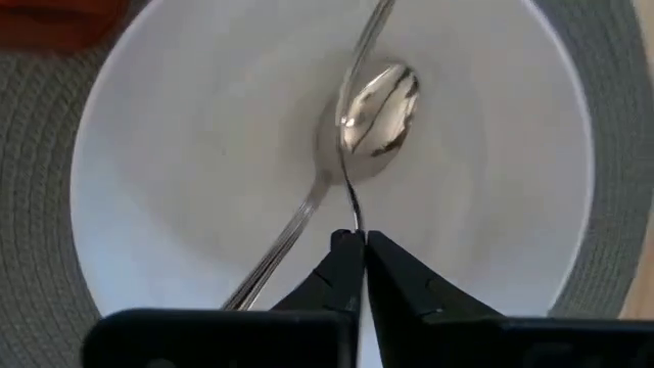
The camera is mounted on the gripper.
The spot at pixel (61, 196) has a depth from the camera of fourteen centimetres.
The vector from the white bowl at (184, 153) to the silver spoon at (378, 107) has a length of nine centimetres.
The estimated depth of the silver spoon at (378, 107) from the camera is fifteen centimetres.
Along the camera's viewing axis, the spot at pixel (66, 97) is thirteen centimetres out.
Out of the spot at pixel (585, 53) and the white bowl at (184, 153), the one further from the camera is the spot at pixel (585, 53).
